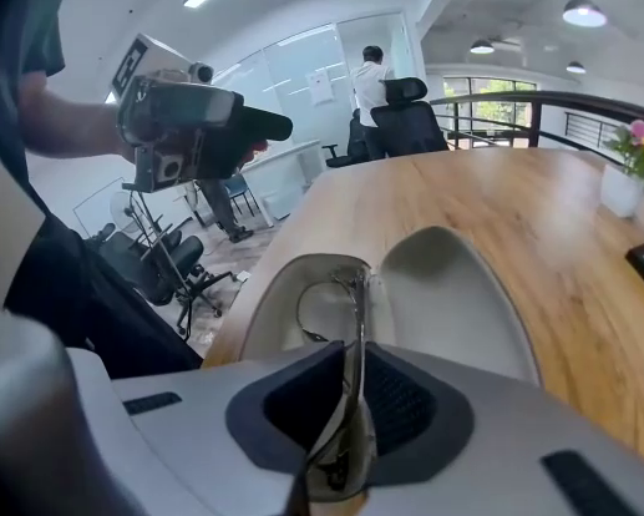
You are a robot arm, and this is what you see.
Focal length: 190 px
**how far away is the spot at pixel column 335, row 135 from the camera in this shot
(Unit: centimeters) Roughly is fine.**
around 257 cm

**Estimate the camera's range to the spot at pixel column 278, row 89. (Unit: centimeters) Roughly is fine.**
around 229 cm

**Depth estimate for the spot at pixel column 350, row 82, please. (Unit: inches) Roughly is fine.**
around 81 in

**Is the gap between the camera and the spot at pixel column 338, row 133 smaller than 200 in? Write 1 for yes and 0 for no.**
1

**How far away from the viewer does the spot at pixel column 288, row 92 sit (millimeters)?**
around 2303 mm

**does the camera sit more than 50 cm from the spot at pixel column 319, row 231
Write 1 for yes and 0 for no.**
0

